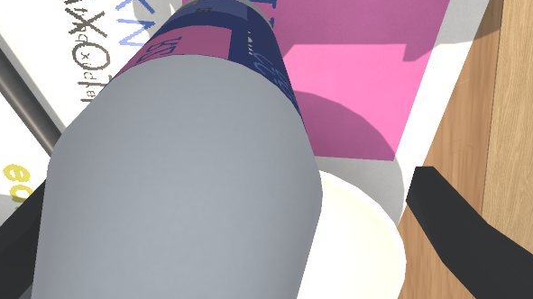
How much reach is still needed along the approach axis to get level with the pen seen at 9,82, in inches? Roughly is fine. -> Looks like 2in.
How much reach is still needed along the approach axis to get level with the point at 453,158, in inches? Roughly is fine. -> Looks like 3in.
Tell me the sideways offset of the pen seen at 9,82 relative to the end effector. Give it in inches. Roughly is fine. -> It comes to 4in left.
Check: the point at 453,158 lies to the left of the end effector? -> No
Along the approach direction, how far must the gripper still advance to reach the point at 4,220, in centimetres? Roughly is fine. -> About 6cm.
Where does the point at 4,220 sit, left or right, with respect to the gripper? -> That's left.
